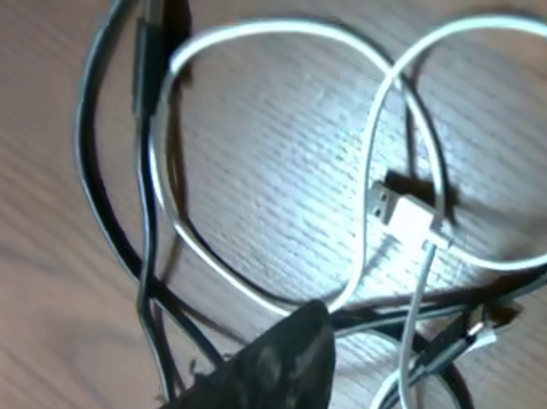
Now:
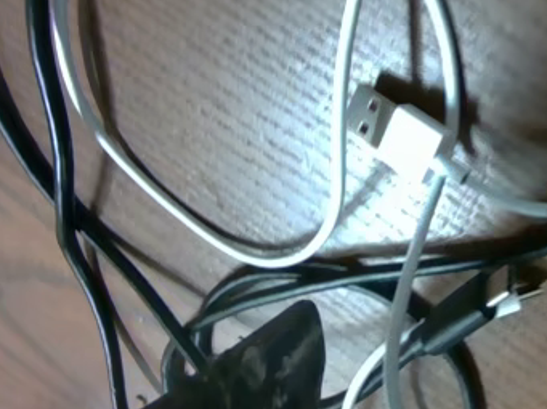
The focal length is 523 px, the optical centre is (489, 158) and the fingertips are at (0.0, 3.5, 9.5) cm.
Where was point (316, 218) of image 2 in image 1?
[341, 279]
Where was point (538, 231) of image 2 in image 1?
[506, 281]
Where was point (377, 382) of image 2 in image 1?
[393, 400]
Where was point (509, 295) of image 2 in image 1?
[484, 326]
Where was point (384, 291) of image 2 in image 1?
[393, 332]
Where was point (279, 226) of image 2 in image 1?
[312, 287]
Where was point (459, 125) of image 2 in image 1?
[445, 207]
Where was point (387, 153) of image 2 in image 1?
[394, 228]
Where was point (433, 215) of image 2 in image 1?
[429, 273]
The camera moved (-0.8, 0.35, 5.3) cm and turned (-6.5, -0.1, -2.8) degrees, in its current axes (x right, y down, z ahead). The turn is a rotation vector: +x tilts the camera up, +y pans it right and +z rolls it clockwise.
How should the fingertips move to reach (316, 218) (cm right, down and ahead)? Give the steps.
Match in image 1: (341, 279)
Lens distortion: small
Corrected for the turn = (341, 279) rotated by (6.5, 0.1, 2.8) degrees = (341, 211)
Disparity in x = 341 - 316 = 25 px
Pixels from centre = 341 - 489 = -148 px
Depth = (focal length * move right - pixels from centre * move ahead) / disparity = (523 * (-0.8) - (-148) * 5.3) / 25 = (-418.4 - (-784.4)) / 25 = 366 / 25 = 14.6 cm
Right of the camera = (x - centre x) * depth / focal length = (316 - 489) * 14.6 / 523 = -4.8 cm
Down from the camera = (y - centre y) * depth / focal length = (218 - 158) * 14.6 / 523 = 1.7 cm
Offset = (right, down, depth) - fingertips = (-4.8, 1.7, 14.6) - (0.0, 3.5, 9.5) = (-4.8, -1.8, 5.1) cm
Is that point where the fingertips would close? no
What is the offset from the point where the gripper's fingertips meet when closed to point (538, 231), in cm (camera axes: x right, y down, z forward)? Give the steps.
Match in image 1: (506, 281)
Lens distortion: small
Corrected for the turn = (506, 281) rotated by (6.5, 0.1, 2.8) degrees = (502, 220)
Disparity in x = 502 - 538 = -36 px
Pixels from centre = 502 - 489 = 13 px
Depth = (focal length * move right - pixels from centre * move ahead) / disparity = (523 * (-0.8) - 13 * 5.3) / (-36) = (-418.4 - 68.9) / (-36) = -487.3 / (-36) = 13.5 cm
Right of the camera = (x - centre x) * depth / focal length = (538 - 489) * 13.5 / 523 = 1.3 cm
Down from the camera = (y - centre y) * depth / focal length = (231 - 158) * 13.5 / 523 = 1.9 cm
Offset = (right, down, depth) - fingertips = (1.3, 1.9, 13.5) - (0.0, 3.5, 9.5) = (1.3, -1.6, 4.0) cm
Is that point where the fingertips would close? no
